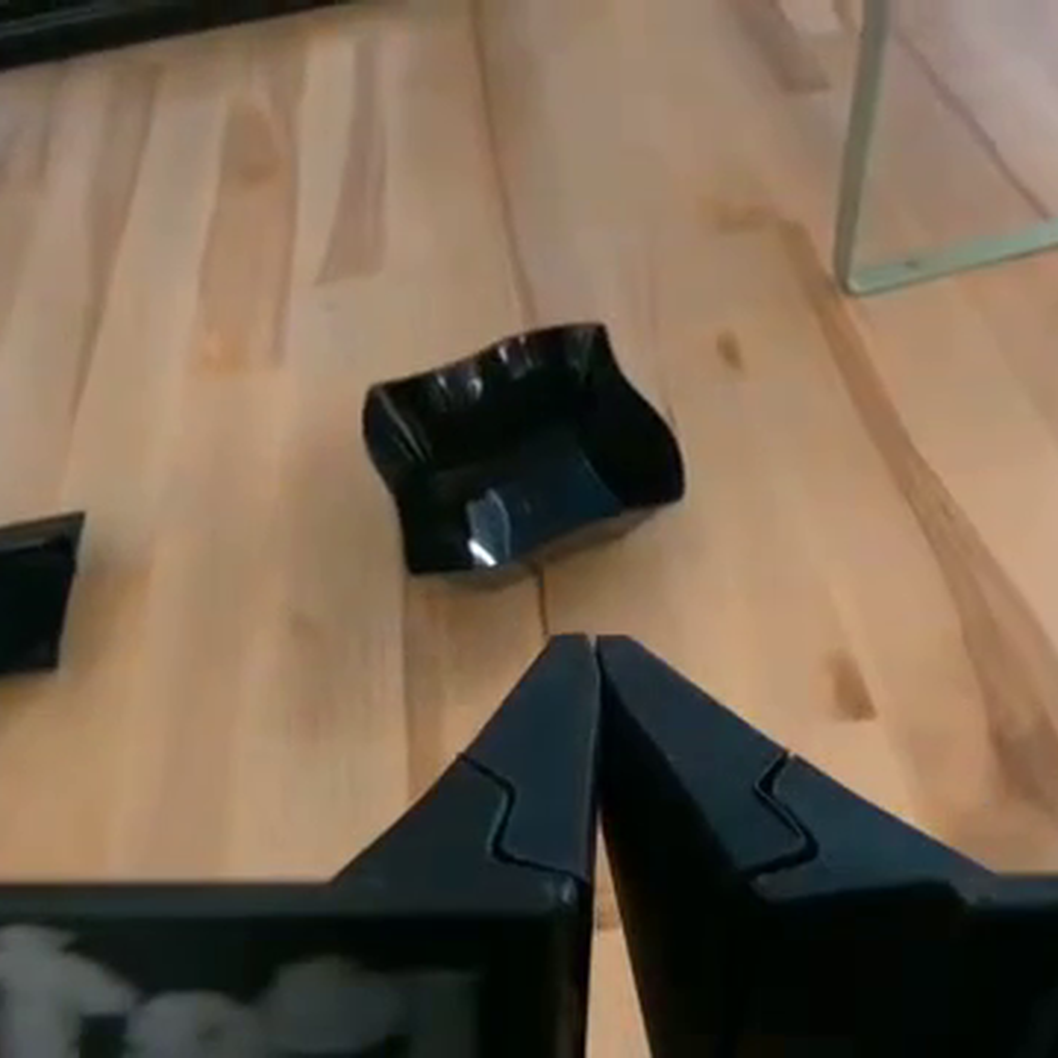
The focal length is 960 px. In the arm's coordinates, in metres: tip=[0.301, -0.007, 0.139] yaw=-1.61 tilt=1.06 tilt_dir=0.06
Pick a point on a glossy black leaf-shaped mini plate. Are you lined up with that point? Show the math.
Glossy black leaf-shaped mini plate: pixel (521, 445)
Spot straight below the gripper: (681, 1006)
Error right in the picture: about -0.036 m
Error up in the picture: about 0.176 m
Picture right, in the arm's axes = (cos(yaw), sin(yaw)) = (cos(-1.61), sin(-1.61)) = (-0.039, -0.999)
Picture up, in the arm's axes = (-sin(yaw), cos(yaw)) = (0.999, -0.039)
Move = error right * picture right + error up * picture up = -0.036 * (-0.039, -0.999) + 0.176 * (0.999, -0.039) = (0.177, 0.029) m
New position = tip + move = (0.301, -0.007) + (0.177, 0.029) = (0.478, 0.022) m
Distance to move = sqrt(0.177^2 + 0.029^2) = 0.179 m
Lined up (within 0.02 m)? 0.179 >= 0.02, so no
